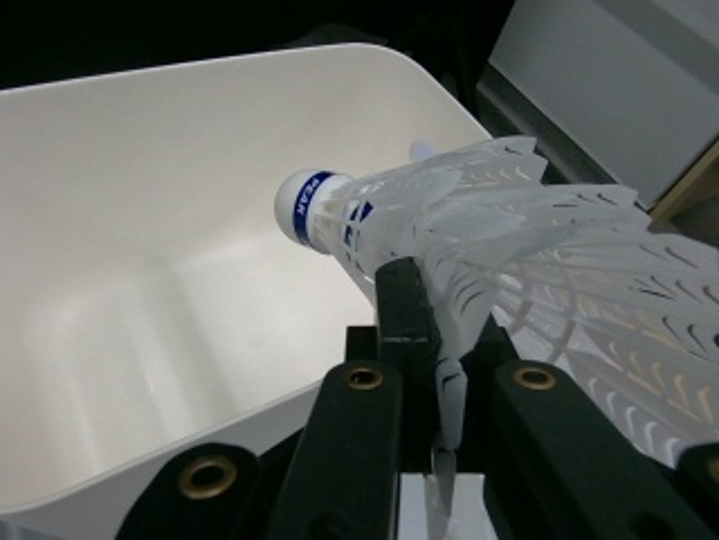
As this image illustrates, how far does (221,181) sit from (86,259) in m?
0.10

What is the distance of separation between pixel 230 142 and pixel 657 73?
129.4 centimetres

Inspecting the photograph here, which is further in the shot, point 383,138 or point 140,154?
point 383,138

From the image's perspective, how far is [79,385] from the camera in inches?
11.31

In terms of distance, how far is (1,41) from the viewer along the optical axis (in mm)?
706

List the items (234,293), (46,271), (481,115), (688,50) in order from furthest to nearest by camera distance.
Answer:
(481,115)
(688,50)
(234,293)
(46,271)

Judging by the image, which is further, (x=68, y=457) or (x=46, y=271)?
(x=46, y=271)

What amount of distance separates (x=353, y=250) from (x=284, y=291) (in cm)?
23.6

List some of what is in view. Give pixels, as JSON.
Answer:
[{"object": "white feathered shuttlecock", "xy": [486, 241]}]

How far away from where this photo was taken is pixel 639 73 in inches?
48.54

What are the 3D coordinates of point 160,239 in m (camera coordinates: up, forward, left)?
(0.020, 0.329, 0.132)

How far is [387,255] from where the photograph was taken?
109mm

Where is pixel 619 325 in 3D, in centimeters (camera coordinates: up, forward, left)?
(-1.2, 10.7, -5.8)

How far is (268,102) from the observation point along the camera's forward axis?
0.952 ft

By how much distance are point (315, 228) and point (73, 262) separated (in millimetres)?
230

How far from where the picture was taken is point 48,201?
0.868 feet

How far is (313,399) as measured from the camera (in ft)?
0.56

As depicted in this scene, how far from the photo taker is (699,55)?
3.644 ft
